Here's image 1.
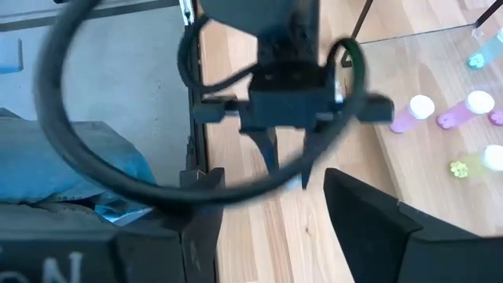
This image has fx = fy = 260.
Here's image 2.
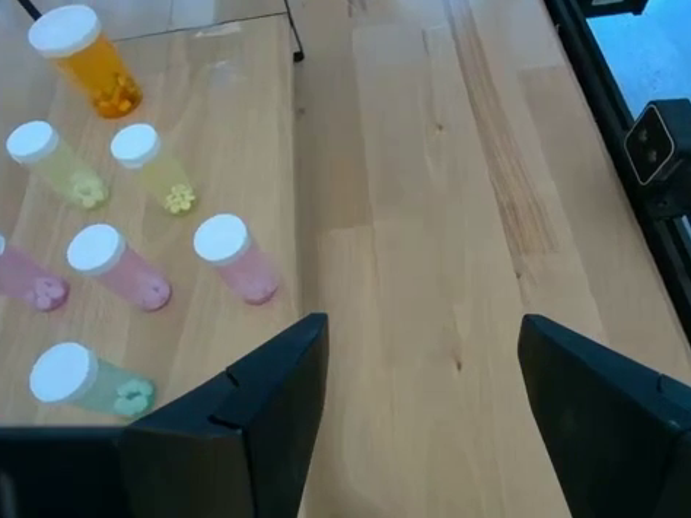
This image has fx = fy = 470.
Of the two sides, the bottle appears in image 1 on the right.
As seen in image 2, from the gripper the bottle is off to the left.
